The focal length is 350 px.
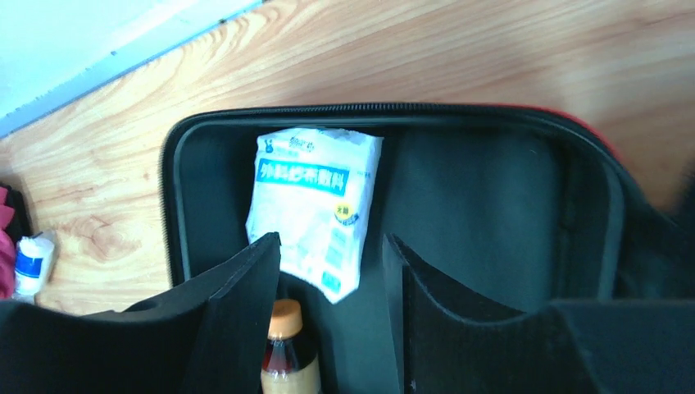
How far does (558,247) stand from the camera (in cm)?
19.1

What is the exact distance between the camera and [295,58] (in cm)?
25.0

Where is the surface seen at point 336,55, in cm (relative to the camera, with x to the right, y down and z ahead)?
(-0.5, -9.4, 23.6)

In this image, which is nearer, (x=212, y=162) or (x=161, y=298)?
(x=161, y=298)

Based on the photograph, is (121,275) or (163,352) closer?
(163,352)

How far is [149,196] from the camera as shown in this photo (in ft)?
1.168

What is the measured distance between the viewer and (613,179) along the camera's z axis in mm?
114

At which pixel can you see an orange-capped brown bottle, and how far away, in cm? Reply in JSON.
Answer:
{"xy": [286, 353], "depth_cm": 25.1}

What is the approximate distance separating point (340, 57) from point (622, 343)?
0.231 metres

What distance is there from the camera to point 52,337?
0.123ft

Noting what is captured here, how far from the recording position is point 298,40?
0.809 ft

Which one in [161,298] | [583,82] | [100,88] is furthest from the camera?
[100,88]

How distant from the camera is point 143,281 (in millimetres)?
389

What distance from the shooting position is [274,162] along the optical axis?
0.238 metres

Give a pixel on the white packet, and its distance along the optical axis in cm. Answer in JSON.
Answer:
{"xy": [316, 206], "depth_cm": 22.6}

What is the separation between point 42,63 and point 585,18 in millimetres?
454

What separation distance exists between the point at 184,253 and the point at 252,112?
10.5 cm

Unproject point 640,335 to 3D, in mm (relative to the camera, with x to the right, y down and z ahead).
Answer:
(27, 13, 32)

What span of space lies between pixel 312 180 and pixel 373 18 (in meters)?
0.108
